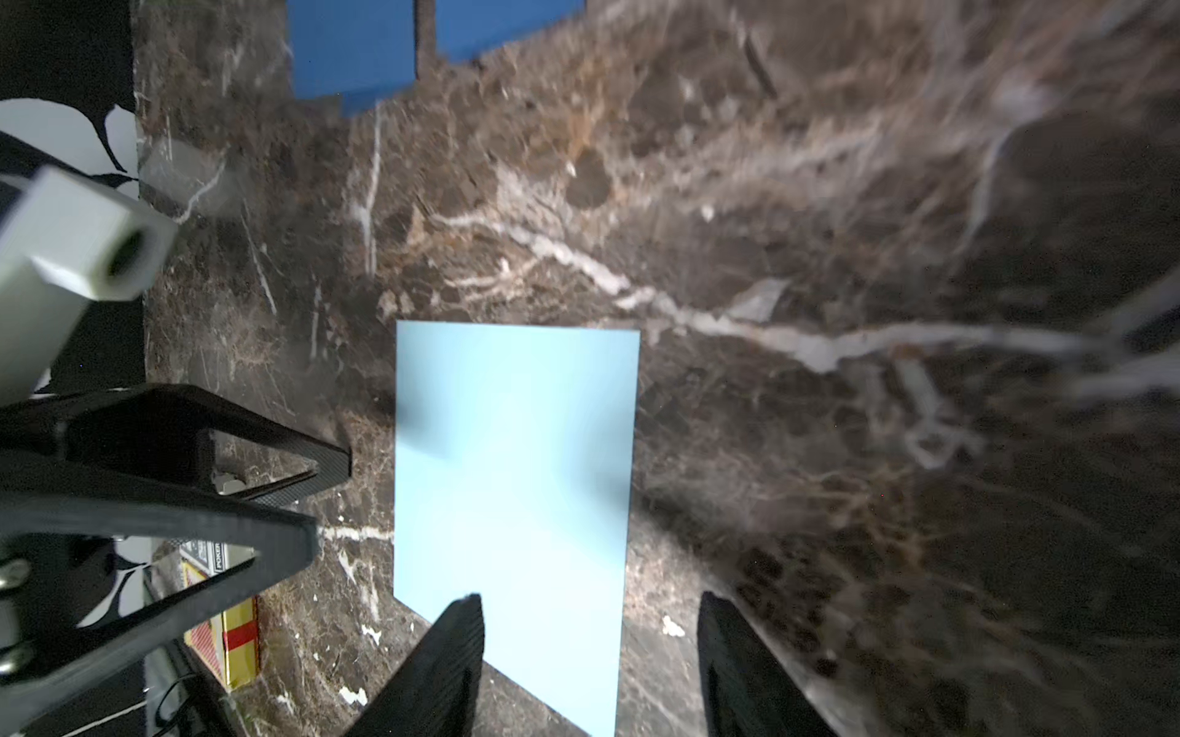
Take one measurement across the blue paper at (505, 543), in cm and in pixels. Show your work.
Actual size ≈ 12.0 cm
Edge pixels: (499, 670), (518, 327)
Size in pixels = √((518 - 499)² + (670 - 327)²) = 344 px
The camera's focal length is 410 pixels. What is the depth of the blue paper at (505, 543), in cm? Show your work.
Distance from the camera = focal length · actual size / size in pixels = 410 · 12.0 / 344 = 14.3 cm
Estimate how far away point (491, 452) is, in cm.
15.3
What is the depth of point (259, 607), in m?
0.297
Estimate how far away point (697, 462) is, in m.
0.110
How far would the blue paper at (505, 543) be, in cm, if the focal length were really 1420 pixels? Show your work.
Distance from the camera = focal length · actual size / size in pixels = 1420 · 12.0 / 344 = 49.5 cm
